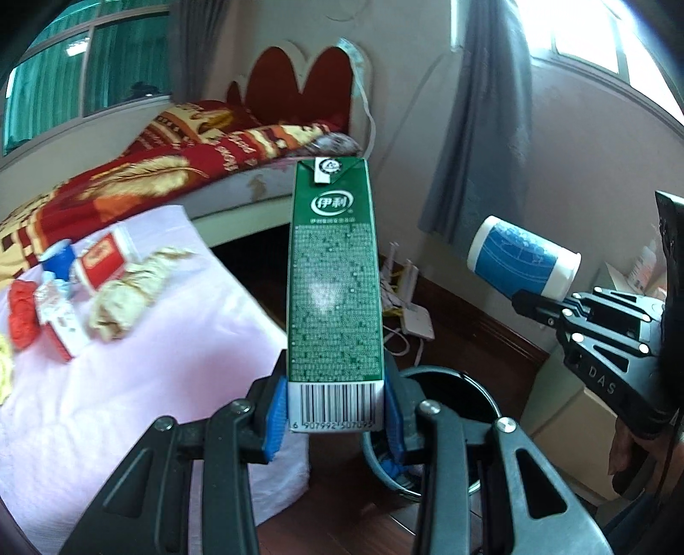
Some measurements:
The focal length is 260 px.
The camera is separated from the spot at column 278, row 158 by six hundred ninety-five millimetres.
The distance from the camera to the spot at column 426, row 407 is seventy-six millimetres.
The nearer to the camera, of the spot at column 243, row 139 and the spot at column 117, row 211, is the spot at column 117, row 211.
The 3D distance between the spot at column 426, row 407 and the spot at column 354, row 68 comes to one thousand sixty-seven millimetres.
